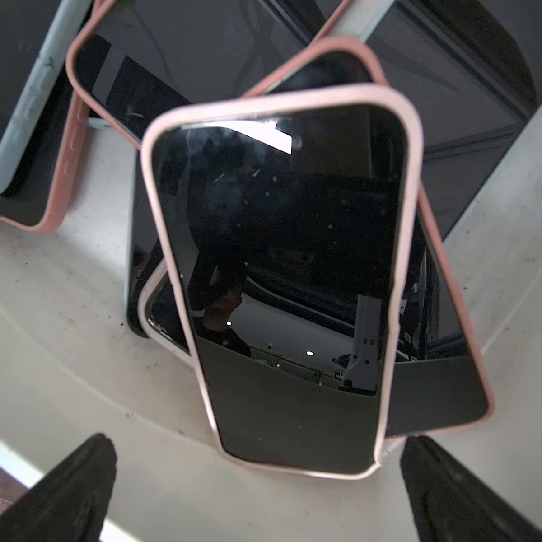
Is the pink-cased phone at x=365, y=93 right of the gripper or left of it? Right
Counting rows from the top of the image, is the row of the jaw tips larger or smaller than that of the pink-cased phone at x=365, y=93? Larger
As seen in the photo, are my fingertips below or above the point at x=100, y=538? Above
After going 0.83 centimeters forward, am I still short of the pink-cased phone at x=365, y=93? Yes
